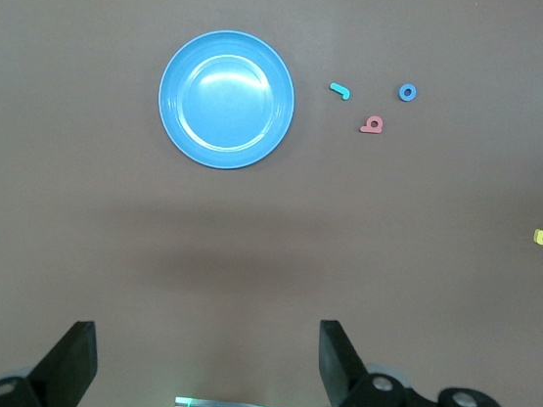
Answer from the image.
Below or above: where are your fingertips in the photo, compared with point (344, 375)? In the photo, the fingertips are above point (344, 375).
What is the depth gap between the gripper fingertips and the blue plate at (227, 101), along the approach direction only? 420mm along the approach axis.
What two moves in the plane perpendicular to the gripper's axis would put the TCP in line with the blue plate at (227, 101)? Move the gripper 1mm right and 152mm up.
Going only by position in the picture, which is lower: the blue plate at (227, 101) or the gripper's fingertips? The gripper's fingertips are lower in the picture.
